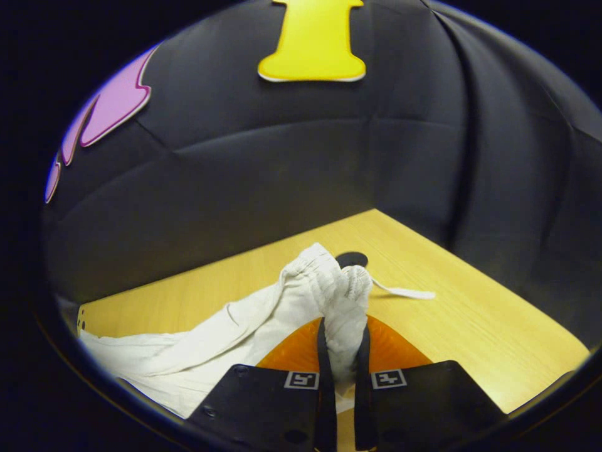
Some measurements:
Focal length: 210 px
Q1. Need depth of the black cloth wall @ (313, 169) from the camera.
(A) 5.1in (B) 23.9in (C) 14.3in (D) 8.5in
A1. (C)

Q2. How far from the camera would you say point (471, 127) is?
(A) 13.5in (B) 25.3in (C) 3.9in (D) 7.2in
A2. (A)

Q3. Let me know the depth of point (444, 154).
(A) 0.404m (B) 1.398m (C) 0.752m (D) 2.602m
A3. (A)

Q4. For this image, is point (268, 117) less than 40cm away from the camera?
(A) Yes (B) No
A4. (A)

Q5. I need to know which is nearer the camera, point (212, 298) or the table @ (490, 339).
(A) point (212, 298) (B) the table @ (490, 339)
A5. (B)

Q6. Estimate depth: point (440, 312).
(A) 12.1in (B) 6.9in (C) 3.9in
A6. (B)

